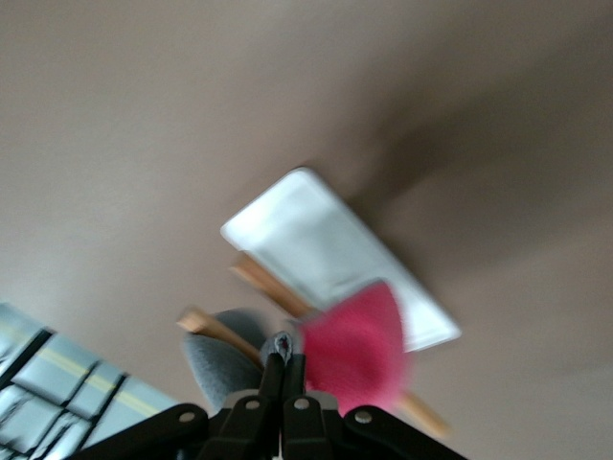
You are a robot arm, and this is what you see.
Relative to the camera, the cloth at (352, 346) sits at a depth of 9.4 inches.
Relative to the camera, the surface at (465, 65) sits at a depth of 9.2 inches.
Relative to the camera, the surface at (358, 215) sits at a depth of 12.4 inches.
Relative to the camera, the surface at (241, 154) sits at a depth of 11.8 inches.
